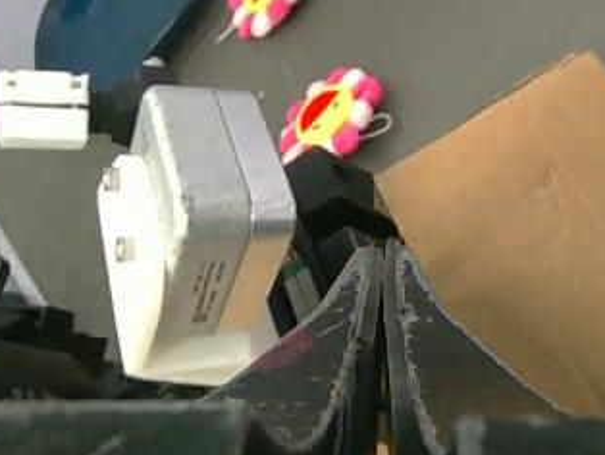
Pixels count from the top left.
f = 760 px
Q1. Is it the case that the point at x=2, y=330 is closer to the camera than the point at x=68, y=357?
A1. no

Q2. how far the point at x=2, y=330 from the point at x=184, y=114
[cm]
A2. 15.7 centimeters

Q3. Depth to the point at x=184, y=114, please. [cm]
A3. 15.6 centimeters

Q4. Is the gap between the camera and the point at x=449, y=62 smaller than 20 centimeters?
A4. no

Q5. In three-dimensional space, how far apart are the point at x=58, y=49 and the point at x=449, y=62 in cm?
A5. 31.1 centimeters

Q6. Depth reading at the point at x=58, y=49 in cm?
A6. 57.2 centimeters

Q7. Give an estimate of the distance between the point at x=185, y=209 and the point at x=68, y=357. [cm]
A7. 9.3 centimeters

